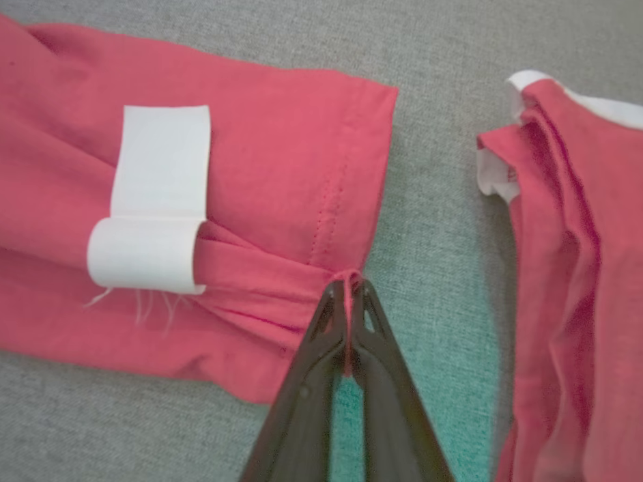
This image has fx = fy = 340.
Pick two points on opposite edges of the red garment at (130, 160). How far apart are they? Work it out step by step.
Real size ≈ 11.0 cm
Endpoints: (90, 365), (154, 41)
Size in pixels = √((154 − 90)² + (365 − 41)²) = 330 px
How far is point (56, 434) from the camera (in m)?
0.100
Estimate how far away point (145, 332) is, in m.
0.101
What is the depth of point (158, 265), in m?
0.087
